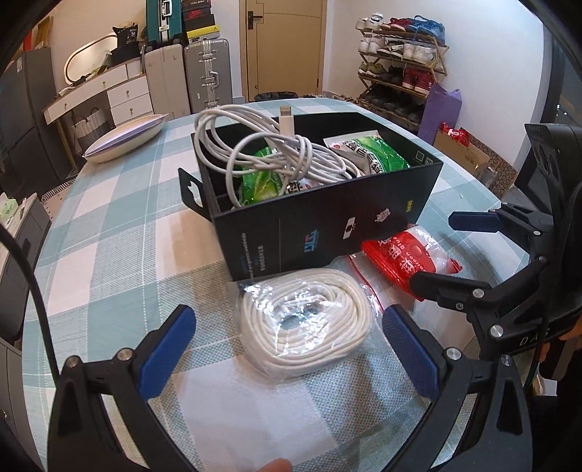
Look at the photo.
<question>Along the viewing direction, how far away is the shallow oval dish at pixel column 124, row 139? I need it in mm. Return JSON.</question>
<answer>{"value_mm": 274}</answer>
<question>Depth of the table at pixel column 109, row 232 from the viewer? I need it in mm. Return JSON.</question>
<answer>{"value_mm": 182}</answer>
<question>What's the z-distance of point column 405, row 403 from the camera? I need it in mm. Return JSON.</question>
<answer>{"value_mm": 96}</answer>
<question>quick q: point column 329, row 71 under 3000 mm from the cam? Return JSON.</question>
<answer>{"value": true}</answer>
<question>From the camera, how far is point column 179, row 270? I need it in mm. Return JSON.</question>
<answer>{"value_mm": 158}</answer>
